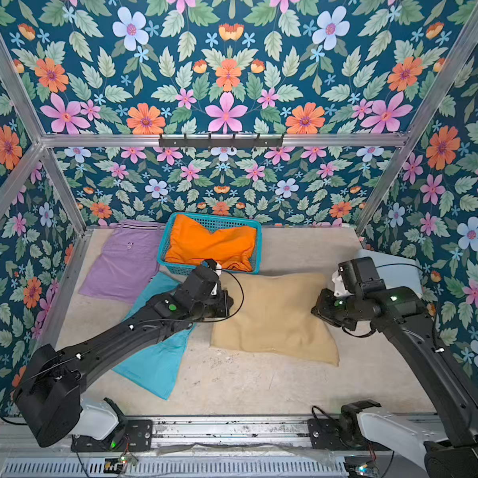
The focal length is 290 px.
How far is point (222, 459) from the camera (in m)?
0.72
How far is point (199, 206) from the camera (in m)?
1.19
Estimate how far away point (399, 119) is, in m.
0.92
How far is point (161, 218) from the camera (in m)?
1.23
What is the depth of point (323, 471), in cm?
70.8
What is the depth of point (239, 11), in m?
0.70
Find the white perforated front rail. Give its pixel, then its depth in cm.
(189, 467), 71.3 cm
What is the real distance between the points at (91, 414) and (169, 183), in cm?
80.7
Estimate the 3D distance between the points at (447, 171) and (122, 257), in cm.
106.9
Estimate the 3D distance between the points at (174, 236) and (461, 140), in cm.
88.7
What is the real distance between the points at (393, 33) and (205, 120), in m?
0.53
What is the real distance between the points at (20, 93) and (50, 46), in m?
0.16
